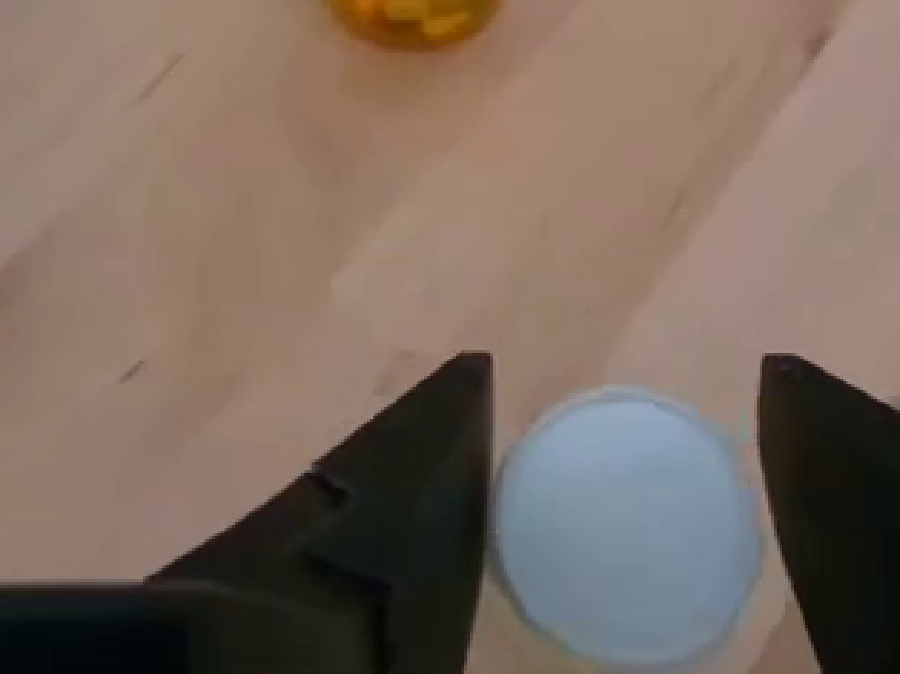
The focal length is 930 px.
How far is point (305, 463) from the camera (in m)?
0.147
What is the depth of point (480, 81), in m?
0.181
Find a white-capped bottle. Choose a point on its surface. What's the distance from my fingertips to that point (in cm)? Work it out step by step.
Where the fingertips would meet: pixel (642, 384), depth ≈ 10.9 cm
White-capped bottle: pixel (629, 526), depth ≈ 8.8 cm
Ahead = object depth - fingertip depth = 8.8 - 10.9 = -2.1 cm
Right of the fingertips ≈ -0.3 cm
Down from the fingertips ≈ 1.0 cm
Distance = √(ahead² + right² + down²) = √((-2.1)² + (-0.3)² + 1.0²) = 2.3 cm
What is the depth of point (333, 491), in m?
0.069
